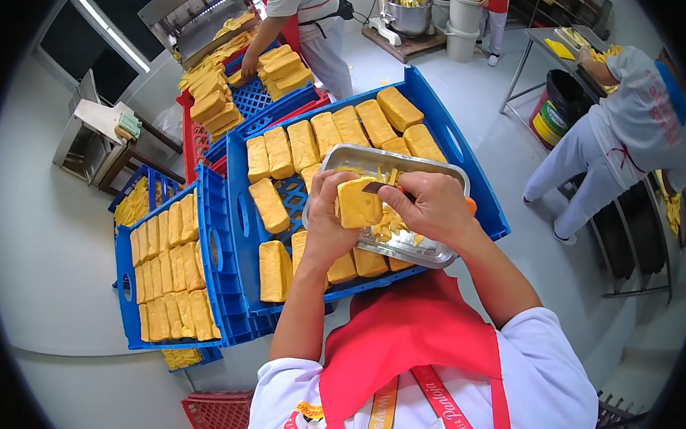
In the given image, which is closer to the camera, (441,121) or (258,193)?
(441,121)

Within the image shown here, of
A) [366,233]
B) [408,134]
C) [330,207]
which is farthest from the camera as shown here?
[408,134]

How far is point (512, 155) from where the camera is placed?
1.41 metres

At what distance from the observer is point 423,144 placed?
0.51m

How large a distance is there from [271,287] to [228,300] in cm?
17.0

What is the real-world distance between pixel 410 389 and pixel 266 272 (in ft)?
1.28

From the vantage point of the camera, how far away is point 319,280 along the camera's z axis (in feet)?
1.09

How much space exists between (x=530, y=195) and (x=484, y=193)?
1.23 m

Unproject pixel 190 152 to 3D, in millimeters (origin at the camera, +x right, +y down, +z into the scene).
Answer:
(-718, -290, 915)

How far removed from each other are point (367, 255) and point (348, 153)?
0.740ft

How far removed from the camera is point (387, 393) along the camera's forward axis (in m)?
0.20

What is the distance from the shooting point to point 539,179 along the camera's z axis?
3.660 feet

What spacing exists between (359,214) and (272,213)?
28.4 cm

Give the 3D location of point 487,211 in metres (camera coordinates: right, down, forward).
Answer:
(0.287, -0.007, 0.407)

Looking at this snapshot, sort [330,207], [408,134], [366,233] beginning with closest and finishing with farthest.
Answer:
[330,207] → [366,233] → [408,134]

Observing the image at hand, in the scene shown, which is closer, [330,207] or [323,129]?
[330,207]

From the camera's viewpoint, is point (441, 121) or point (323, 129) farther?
point (323, 129)

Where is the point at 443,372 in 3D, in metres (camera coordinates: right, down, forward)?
(0.113, 0.179, 0.204)

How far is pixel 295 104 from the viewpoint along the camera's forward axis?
2.574 ft

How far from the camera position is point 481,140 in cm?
151.8

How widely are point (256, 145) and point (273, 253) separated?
12.07 inches

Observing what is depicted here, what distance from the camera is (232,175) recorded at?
21.17 inches

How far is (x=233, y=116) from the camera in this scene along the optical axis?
73.8cm
